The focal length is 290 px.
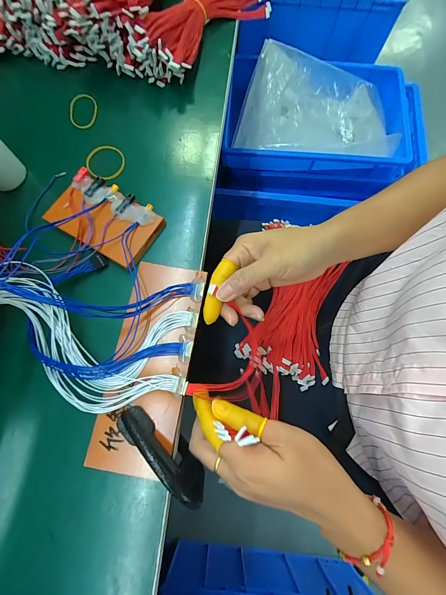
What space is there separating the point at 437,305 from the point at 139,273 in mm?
277

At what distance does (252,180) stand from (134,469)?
67.8 cm

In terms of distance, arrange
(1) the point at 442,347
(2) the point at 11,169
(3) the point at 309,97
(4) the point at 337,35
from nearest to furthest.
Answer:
(1) the point at 442,347, (2) the point at 11,169, (3) the point at 309,97, (4) the point at 337,35

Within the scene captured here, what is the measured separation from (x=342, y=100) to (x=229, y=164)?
32.8 cm

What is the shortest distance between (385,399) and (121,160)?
0.399 metres

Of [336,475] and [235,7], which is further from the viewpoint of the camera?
[235,7]

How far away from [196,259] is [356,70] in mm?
737

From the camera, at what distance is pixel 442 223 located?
0.267 m

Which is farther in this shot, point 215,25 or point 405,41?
point 405,41

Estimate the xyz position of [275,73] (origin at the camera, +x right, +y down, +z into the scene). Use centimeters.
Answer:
(12.3, -52.1, 67.7)

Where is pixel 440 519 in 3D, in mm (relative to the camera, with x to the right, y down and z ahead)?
(152, 155, 203)

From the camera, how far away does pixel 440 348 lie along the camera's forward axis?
0.225 metres

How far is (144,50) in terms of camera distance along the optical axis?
356mm

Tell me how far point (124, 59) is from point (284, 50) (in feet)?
1.622

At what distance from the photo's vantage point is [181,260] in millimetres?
322

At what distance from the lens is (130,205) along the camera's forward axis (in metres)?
0.323

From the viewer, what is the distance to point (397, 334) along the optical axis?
0.880 feet

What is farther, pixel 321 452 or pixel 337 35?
pixel 337 35

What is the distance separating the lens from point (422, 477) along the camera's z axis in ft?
0.704

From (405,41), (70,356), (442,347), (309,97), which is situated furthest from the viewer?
(405,41)

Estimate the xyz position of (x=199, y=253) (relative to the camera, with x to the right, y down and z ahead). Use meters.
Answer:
(-0.026, -0.049, 0.326)

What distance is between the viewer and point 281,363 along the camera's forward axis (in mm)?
384

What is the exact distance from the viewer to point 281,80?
0.683 metres
